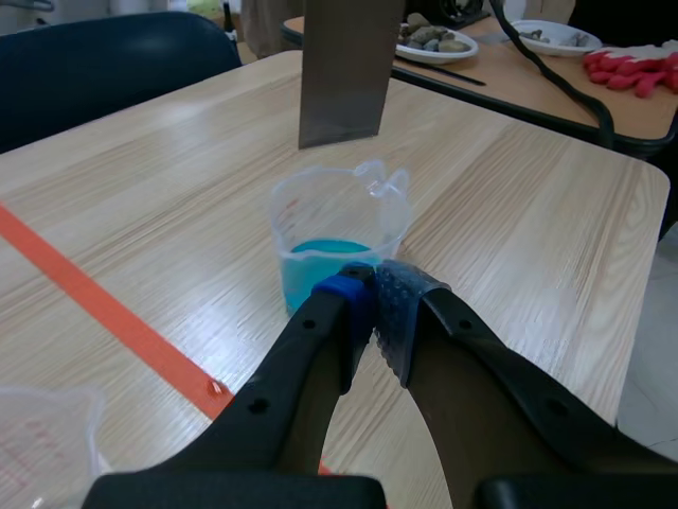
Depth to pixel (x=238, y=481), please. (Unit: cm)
approximately 4.2 centimeters

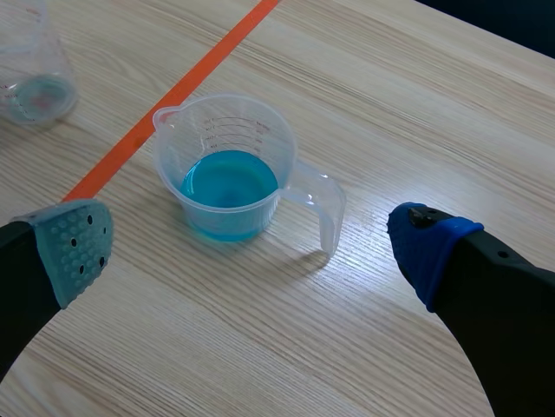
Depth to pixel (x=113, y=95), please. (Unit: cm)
approximately 34.0 centimeters

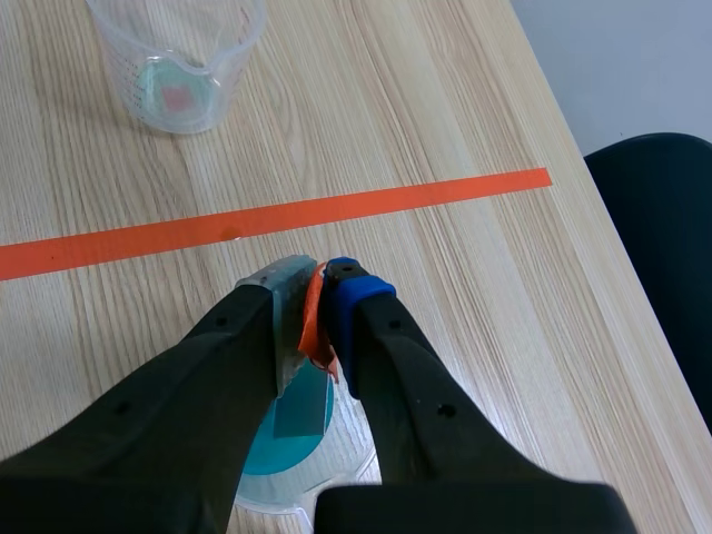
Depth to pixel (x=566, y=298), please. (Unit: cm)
approximately 39.4 centimeters

